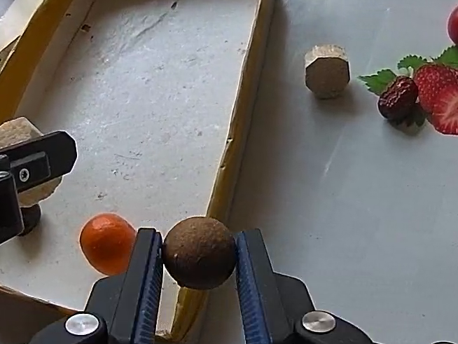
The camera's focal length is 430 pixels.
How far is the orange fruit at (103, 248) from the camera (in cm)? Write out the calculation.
True span ≈ 3.2 cm
Opposite edges: (97, 271), (114, 213)
Apparent span = sqrt((114 - 97)^2 + (271 - 213)^2) = 60 px
Depth = focal length * true span / apparent span = 430 * 3.2 / 60 = 22.9 cm
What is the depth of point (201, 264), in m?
0.116
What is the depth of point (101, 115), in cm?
31.8
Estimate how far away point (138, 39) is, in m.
0.354
